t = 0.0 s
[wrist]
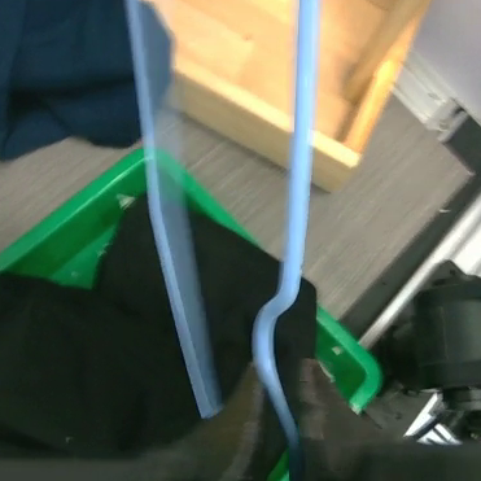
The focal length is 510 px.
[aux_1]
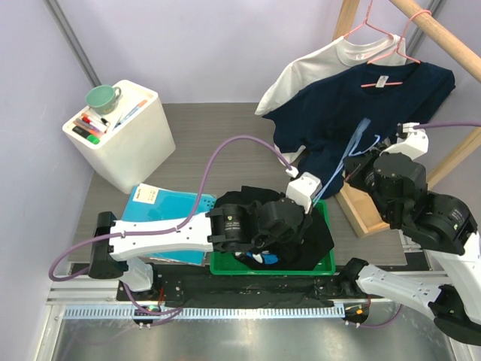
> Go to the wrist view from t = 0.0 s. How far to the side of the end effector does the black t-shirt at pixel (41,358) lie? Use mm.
It's 134 mm left.
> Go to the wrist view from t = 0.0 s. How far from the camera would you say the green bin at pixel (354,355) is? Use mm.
Roughly 380 mm.
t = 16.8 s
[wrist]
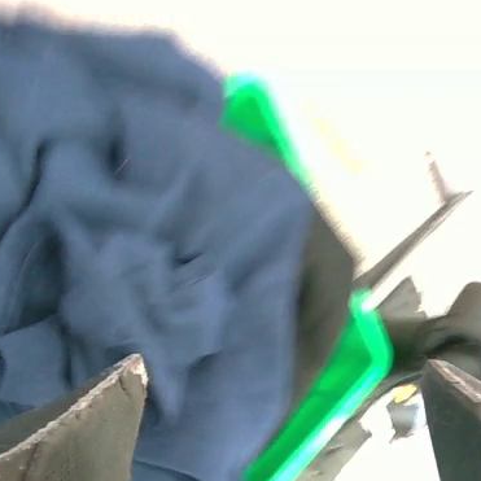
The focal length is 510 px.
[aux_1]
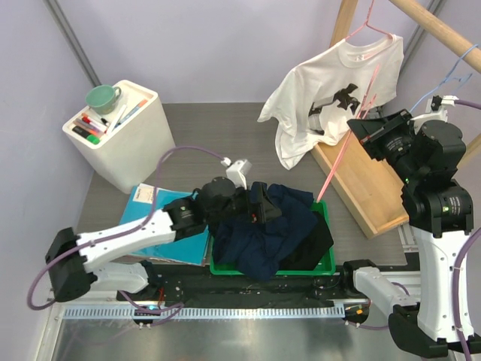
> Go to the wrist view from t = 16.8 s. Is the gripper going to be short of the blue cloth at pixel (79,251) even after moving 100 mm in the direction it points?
Nope.
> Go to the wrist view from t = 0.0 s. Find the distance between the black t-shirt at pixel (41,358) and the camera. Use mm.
About 269 mm.
